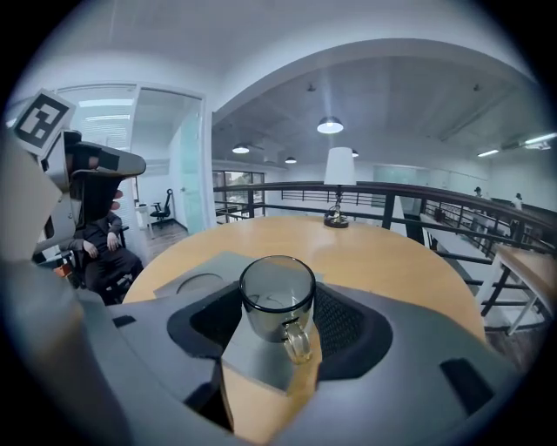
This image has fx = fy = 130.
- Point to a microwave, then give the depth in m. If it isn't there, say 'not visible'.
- not visible
